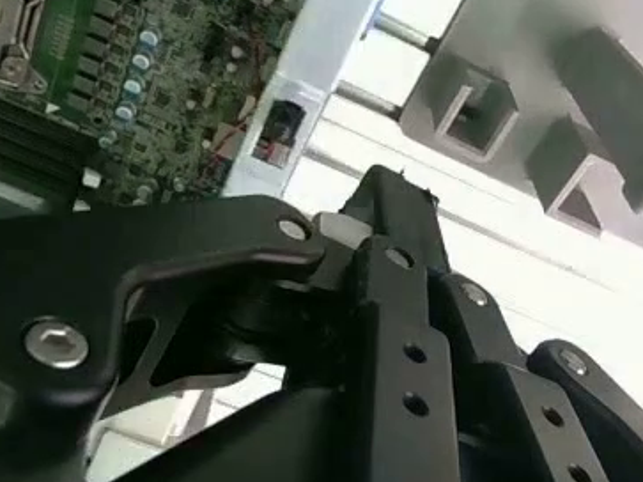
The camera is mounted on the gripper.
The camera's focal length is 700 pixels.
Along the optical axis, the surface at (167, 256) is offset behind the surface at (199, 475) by 2.5 centimeters.
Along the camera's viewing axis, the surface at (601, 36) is 32.6 centimeters out.
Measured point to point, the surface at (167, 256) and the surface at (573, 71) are 29.2 centimeters apart.
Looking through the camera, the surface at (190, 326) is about 11.0 centimeters away.
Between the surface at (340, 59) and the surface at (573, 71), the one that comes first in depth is the surface at (340, 59).
